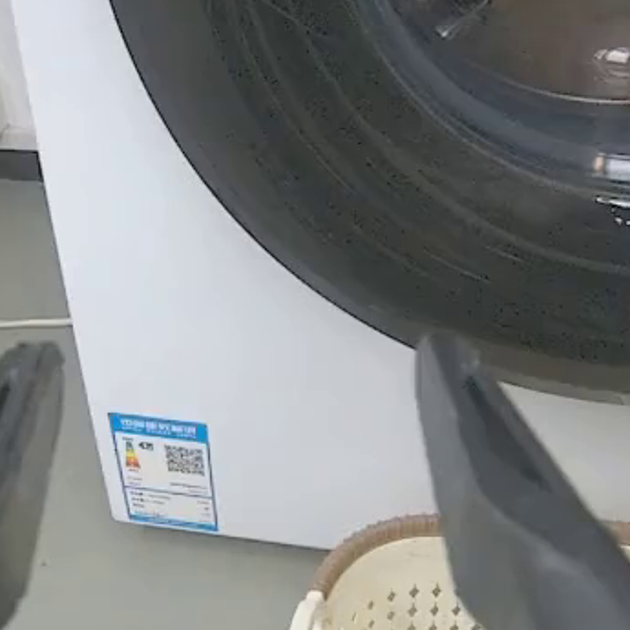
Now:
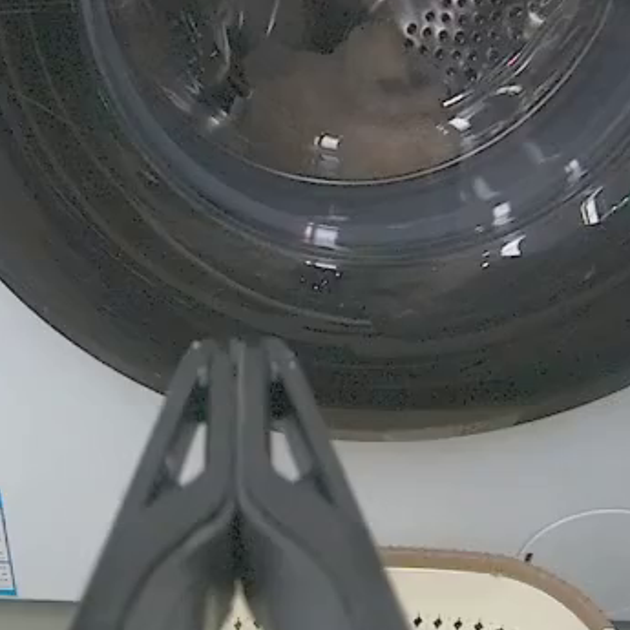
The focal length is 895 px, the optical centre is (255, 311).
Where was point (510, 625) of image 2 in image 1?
out of view
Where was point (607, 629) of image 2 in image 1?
out of view
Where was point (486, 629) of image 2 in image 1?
out of view
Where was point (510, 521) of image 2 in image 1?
out of view
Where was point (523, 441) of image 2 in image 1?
out of view
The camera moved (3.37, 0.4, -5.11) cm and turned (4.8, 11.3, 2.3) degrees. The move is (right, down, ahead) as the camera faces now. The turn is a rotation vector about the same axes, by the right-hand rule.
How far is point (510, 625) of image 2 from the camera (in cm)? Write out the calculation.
Same point in image 1: out of view, so can't triangulate
Depth ≈ 56.5 cm
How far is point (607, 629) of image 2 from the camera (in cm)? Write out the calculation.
Same point in image 1: out of view, so can't triangulate
Depth ≈ 50.6 cm
